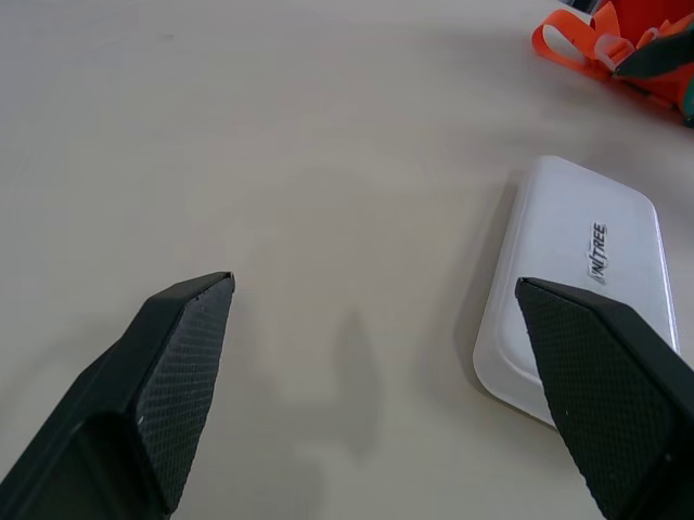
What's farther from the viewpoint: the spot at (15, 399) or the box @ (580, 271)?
The box @ (580, 271) is further away.
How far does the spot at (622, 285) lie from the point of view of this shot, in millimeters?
181 mm from the camera.
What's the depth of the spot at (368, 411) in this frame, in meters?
Its depth is about 0.148 m.
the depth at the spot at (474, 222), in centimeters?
About 22.2 cm.
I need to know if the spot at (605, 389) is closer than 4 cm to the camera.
no
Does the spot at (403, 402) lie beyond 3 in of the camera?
yes
